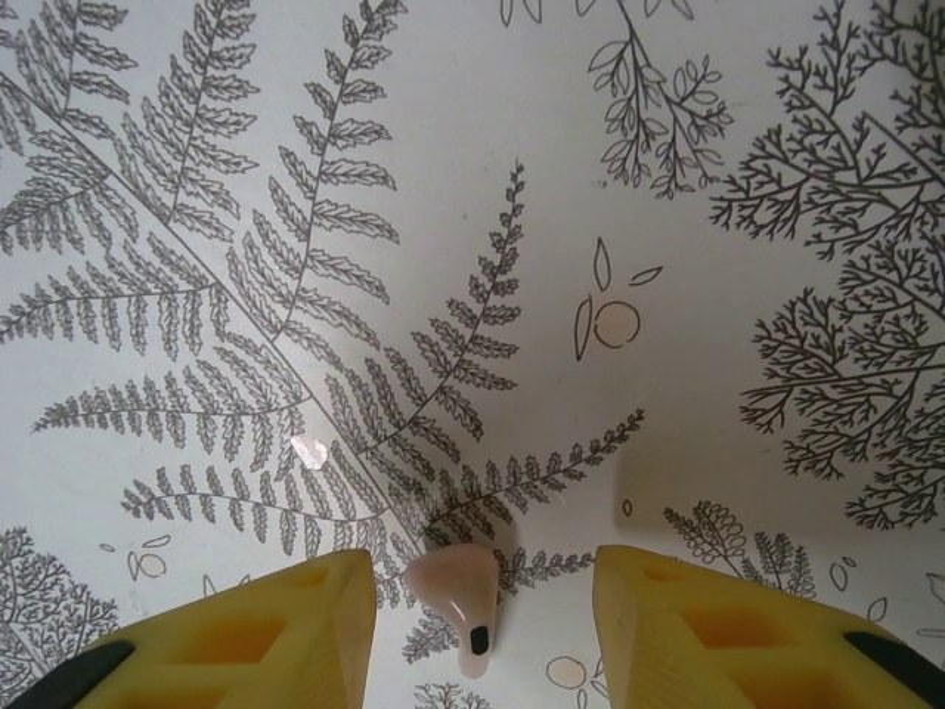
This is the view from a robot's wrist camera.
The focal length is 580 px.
To point the jaws dead-on at the pale pink earbud, how much should they move horizontally and vertically in the gripper frame? A rough figure will do. Reply in plain English.
Answer: About 4 millimeters to the left and 8 millimeters down.
